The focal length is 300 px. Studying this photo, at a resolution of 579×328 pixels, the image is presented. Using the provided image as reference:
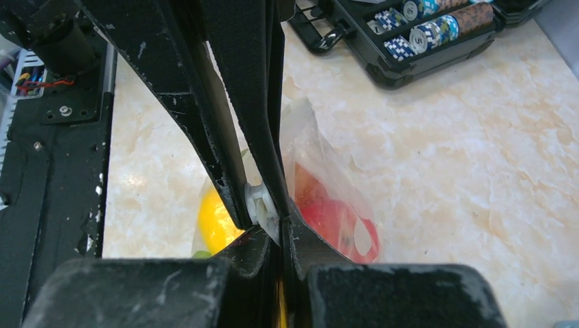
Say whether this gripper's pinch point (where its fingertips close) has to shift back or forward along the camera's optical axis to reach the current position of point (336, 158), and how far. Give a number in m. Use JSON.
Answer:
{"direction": "forward", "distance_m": 0.232}

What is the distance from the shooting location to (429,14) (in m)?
0.422

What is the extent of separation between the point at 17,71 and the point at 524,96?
0.741 m

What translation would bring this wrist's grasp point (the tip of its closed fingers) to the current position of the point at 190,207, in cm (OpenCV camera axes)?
(-11.3, 2.8, 19.9)

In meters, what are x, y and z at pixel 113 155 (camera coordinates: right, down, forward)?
(-0.223, -0.013, 0.370)

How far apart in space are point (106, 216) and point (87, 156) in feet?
0.281

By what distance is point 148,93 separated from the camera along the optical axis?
41.1 centimetres

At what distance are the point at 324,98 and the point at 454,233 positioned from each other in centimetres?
24.1

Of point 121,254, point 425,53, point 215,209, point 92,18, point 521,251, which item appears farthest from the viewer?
point 425,53

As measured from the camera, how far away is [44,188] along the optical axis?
1.113 feet

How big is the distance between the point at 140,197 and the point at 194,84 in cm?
32.1

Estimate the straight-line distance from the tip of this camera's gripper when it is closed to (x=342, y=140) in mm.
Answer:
263

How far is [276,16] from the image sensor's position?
112 mm

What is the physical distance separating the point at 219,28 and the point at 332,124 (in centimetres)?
34.7

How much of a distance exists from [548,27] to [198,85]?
2.244 feet

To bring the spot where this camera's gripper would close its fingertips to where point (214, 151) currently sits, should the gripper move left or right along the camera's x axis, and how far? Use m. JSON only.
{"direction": "left", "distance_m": 0.018}

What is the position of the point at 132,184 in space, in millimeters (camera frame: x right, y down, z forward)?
(-190, 22, 356)

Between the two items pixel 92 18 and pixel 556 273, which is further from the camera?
pixel 556 273

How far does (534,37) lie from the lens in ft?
1.638

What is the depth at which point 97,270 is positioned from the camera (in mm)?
33

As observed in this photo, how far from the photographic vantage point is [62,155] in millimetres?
361

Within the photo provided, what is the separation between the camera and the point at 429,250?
0.341 m

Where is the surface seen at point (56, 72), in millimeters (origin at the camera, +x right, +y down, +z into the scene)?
(-313, -125, 391)

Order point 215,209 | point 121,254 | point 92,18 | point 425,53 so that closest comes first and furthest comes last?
point 92,18 → point 215,209 → point 121,254 → point 425,53

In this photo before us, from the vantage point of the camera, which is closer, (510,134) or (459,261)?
(459,261)

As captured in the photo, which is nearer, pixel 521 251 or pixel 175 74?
pixel 175 74

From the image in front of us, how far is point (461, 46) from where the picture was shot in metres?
0.415
